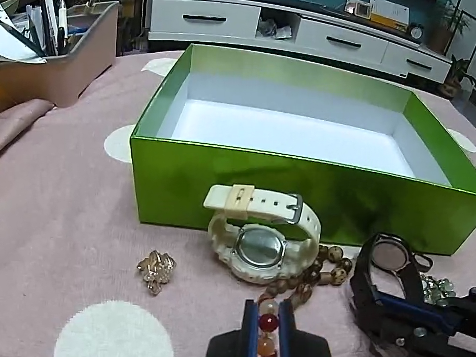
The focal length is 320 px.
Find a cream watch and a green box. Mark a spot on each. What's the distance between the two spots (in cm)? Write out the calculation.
Cream watch: pixel (259, 255), depth ≈ 20.5 cm
Green box: pixel (218, 96), depth ≈ 35.7 cm
Difference in the image plane ≈ 18.0 cm
Depth difference = 35.7 - 20.5 = 15.2 cm
Total distance = sqrt(difference in the image plane^2 + depth difference^2) = sqrt(18.0^2 + 15.2^2) = 23.6 cm
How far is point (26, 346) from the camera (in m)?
0.142
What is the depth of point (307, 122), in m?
0.371
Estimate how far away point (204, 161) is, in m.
0.186
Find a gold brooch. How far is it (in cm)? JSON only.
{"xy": [157, 269], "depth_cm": 18.5}
